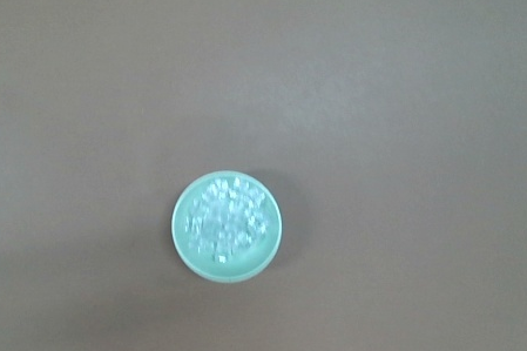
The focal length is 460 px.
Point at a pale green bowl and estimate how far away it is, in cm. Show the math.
Location: (243, 265)
Endpoints: (227, 171), (227, 282)
Size in the image = 282 − 171 = 111 px
True size ≈ 14.0 cm
Distance from the camera = focal length × true size ÷ size in the image = 460 × 14.0 ÷ 111 = 58.0 cm
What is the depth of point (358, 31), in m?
0.563
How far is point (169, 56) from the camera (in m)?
0.575
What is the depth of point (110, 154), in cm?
59.8
